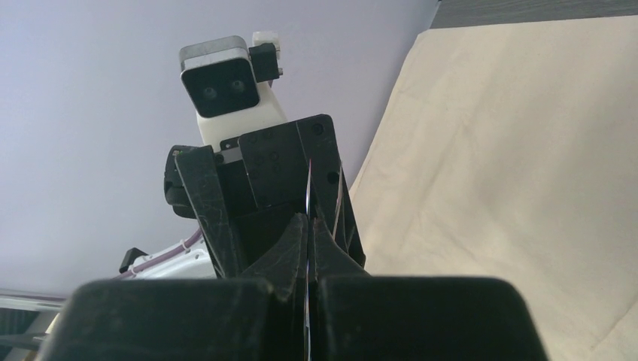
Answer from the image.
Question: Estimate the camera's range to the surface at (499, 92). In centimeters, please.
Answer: The camera is 45cm from the surface at (499, 92).

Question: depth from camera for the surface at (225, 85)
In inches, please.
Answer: Maybe 8in.

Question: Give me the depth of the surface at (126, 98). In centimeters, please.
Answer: It's 68cm away.

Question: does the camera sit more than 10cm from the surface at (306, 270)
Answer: no

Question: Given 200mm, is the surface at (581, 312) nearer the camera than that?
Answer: no

